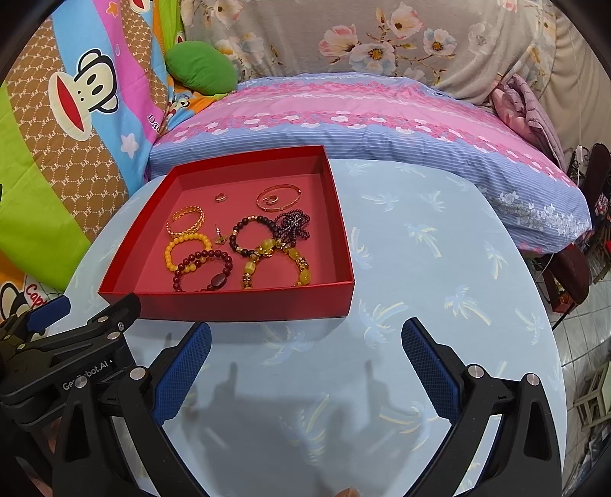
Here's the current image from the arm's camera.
Of the point at (269, 202) and the shallow red box located at (244, 306), the one farther from the camera is the point at (269, 202).
Of the point at (208, 400) and the point at (458, 135), the one farther from the camera is the point at (458, 135).
Of the point at (500, 238) and the point at (216, 97), the one farther from the camera is the point at (216, 97).
